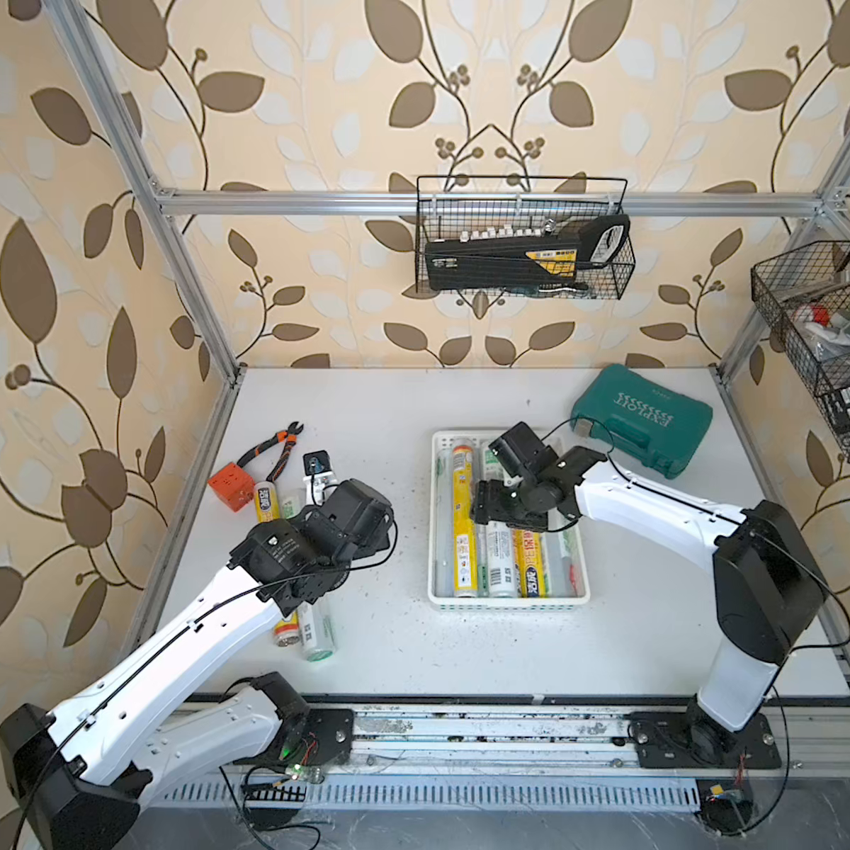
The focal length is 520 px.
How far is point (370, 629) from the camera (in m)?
0.863
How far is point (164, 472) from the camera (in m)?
1.006
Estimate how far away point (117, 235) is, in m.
0.862
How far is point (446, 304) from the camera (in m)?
1.129
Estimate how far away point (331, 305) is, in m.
1.127
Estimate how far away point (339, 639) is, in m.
0.854
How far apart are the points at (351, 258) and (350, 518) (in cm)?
65.8
